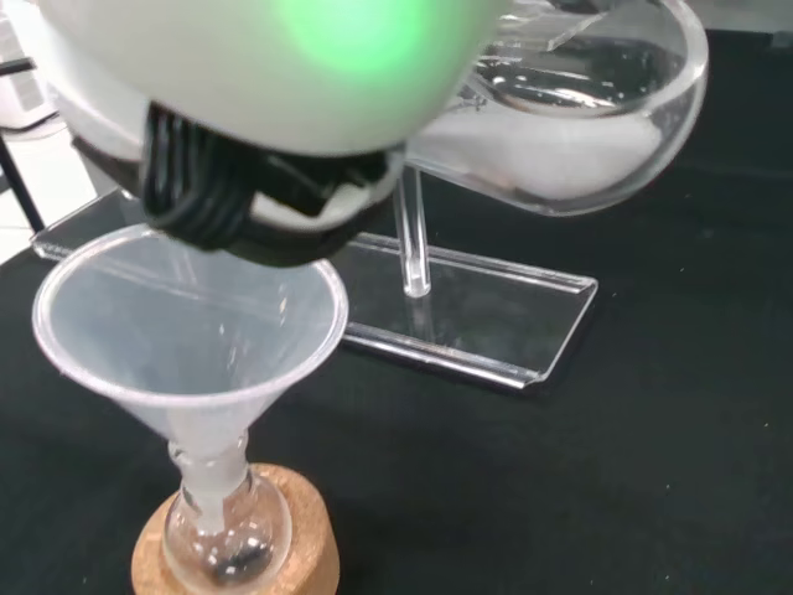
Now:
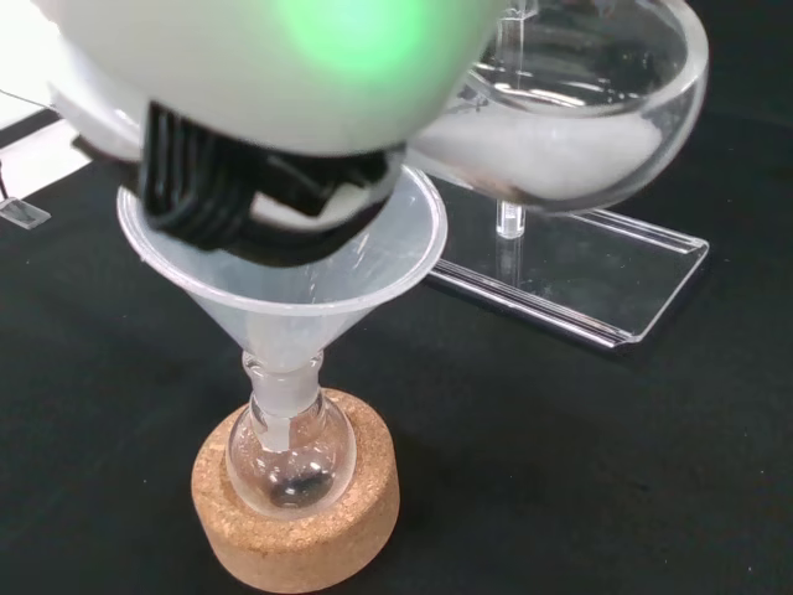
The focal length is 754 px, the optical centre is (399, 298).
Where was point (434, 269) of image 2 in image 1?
[347, 334]
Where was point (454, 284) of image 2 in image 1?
[369, 346]
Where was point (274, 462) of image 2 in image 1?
[212, 544]
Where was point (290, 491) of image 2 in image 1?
[231, 570]
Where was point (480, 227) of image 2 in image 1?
[388, 289]
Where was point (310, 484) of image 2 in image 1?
[249, 560]
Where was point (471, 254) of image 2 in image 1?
[383, 316]
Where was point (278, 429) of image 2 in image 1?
[212, 511]
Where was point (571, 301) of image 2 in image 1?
[481, 349]
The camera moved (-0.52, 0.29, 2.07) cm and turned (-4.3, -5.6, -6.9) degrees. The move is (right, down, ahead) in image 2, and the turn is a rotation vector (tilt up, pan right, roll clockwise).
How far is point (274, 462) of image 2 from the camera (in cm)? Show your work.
Match in image 1: (212, 544)
Lens distortion: small
With the camera's turn undone = (212, 544) rotated by (4.3, 5.6, 6.9) degrees = (268, 460)
Disparity in x = 268 - 274 = -6 px, too small to triangulate
Depth: about 27.3 cm
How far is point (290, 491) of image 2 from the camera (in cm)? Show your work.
Match in image 1: (231, 570)
Lens distortion: small
With the camera's turn undone = (231, 570) rotated by (4.3, 5.6, 6.9) degrees = (283, 487)
Disparity in x = 283 - 290 = -7 px, too small to triangulate
Depth: about 27.4 cm
